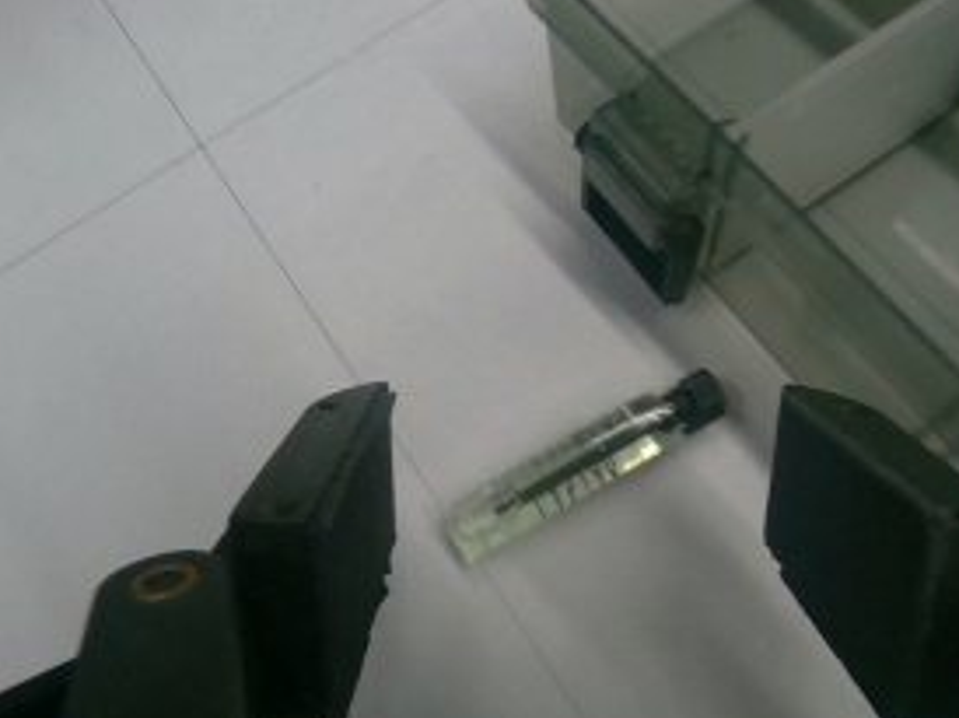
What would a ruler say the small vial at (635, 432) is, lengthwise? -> 5.3 cm
